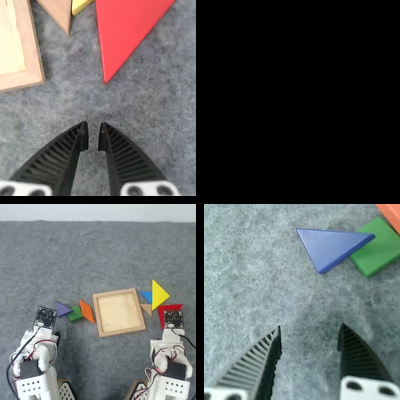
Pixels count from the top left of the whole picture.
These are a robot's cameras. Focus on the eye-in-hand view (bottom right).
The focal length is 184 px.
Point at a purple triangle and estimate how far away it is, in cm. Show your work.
Position in the image: (331, 247)
Edge pixels: (333, 267), (335, 231)
Apparent span = sqrt((335 - 333)^2 + (267 - 231)^2) = 36 px
Physical span ≈ 2.8 cm
Distance from the camera = focal length * physical span / apparent span = 184 * 2.8 / 36 = 14.3 cm
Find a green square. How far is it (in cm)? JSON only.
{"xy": [380, 249], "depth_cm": 13.8}
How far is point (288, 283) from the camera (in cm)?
16.4
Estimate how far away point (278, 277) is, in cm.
16.8
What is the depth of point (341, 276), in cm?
15.3
